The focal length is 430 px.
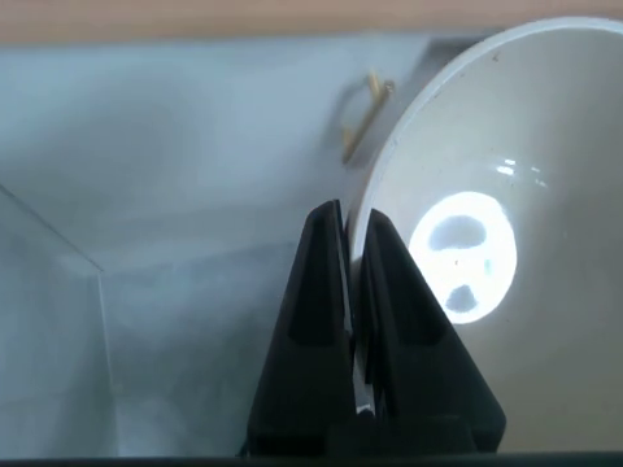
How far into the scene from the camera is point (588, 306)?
148 mm

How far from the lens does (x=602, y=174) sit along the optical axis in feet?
0.470

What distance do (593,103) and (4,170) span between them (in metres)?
0.436

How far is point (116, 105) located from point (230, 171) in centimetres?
17.7

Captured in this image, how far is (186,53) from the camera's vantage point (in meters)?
0.281

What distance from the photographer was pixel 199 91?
1.072 feet

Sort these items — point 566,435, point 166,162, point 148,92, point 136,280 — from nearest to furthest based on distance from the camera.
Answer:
point 566,435 → point 148,92 → point 166,162 → point 136,280

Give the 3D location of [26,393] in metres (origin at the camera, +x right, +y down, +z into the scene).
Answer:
(-0.341, 0.192, 0.503)

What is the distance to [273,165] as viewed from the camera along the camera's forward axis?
1.635 feet

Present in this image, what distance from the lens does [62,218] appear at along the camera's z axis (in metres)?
0.510

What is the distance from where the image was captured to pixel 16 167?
376mm

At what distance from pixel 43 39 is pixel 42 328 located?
45.3cm

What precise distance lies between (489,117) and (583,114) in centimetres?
2.9

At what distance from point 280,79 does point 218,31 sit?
0.238 ft

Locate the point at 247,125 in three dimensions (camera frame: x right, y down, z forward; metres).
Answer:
(-0.060, -0.101, 0.395)

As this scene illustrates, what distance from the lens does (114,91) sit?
30.4cm

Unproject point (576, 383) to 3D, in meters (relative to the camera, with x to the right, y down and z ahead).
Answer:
(0.089, 0.050, 0.139)

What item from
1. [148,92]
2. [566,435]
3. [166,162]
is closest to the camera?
[566,435]

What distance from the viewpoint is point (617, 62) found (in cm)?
11.6

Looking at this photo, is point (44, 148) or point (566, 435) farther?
point (44, 148)

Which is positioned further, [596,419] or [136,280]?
[136,280]

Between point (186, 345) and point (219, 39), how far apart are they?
0.731 m
